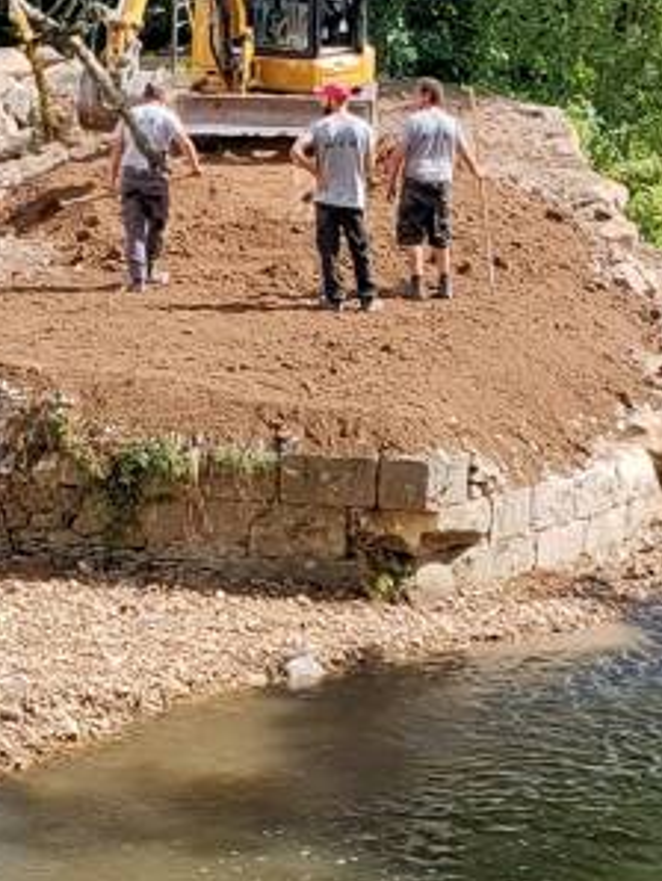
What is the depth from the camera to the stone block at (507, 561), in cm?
1407.4
